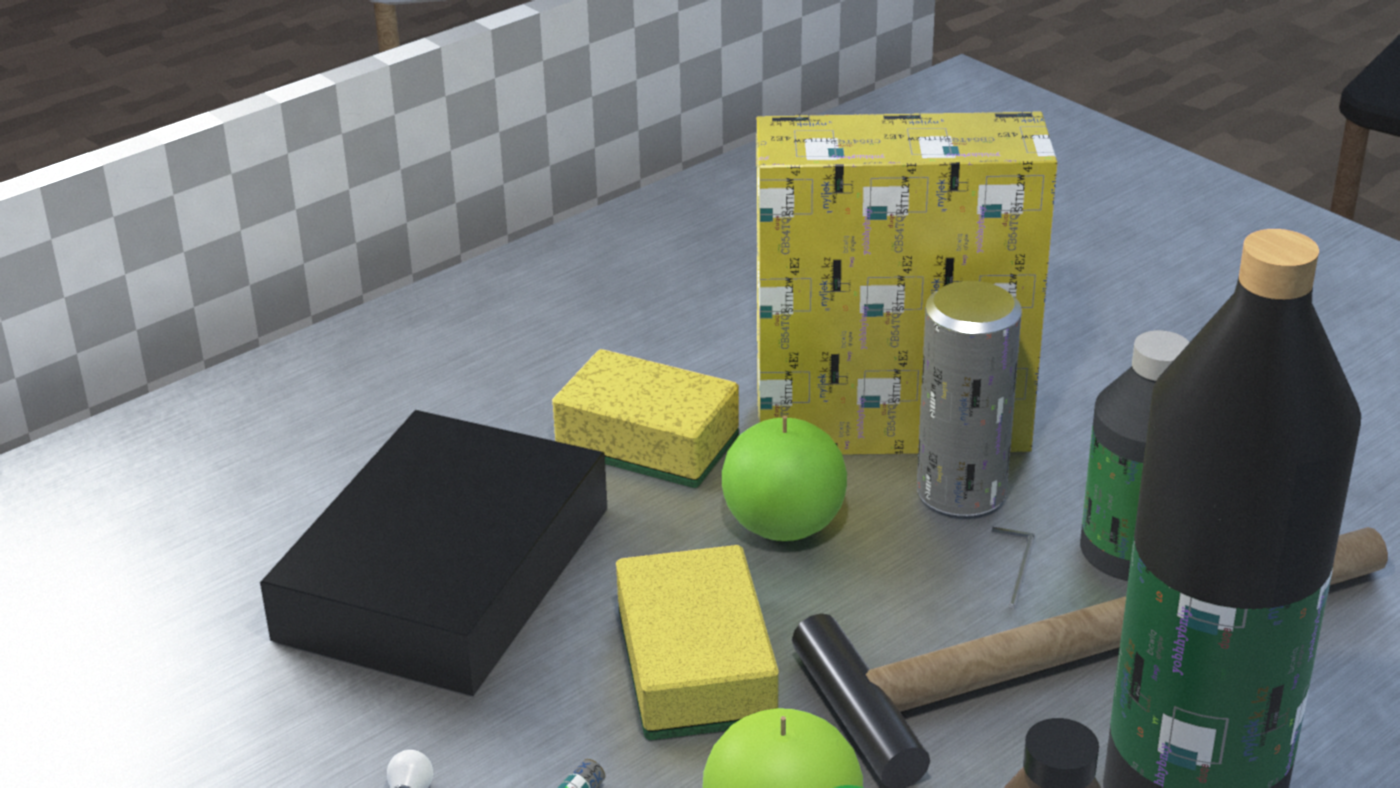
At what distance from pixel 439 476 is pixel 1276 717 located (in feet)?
1.59

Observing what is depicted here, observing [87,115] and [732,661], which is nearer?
[732,661]

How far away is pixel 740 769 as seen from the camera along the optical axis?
952 millimetres

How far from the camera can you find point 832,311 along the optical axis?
1.20 m

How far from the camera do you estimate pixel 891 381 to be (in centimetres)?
123.1

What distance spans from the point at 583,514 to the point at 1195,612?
1.306ft

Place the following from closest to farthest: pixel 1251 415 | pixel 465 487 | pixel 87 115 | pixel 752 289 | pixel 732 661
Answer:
pixel 1251 415, pixel 732 661, pixel 465 487, pixel 752 289, pixel 87 115

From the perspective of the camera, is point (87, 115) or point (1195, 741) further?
point (87, 115)

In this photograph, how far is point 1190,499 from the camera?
88.0 centimetres

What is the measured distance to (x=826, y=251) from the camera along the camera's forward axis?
1.18m

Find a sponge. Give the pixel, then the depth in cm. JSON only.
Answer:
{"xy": [649, 416], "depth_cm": 123.0}

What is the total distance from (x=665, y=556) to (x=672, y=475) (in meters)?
0.12

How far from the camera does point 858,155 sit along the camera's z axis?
1158 millimetres

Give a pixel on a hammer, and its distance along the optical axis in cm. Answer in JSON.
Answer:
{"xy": [978, 665], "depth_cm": 107.0}

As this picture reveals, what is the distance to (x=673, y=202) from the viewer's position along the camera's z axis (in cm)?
152.9

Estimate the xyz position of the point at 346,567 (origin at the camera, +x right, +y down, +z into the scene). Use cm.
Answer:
(-19.0, 9.3, 111.2)

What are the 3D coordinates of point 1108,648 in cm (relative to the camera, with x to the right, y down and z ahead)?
(21.7, 13.5, 109.8)

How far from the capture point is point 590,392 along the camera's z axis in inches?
49.31

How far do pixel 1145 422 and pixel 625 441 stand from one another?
314 mm
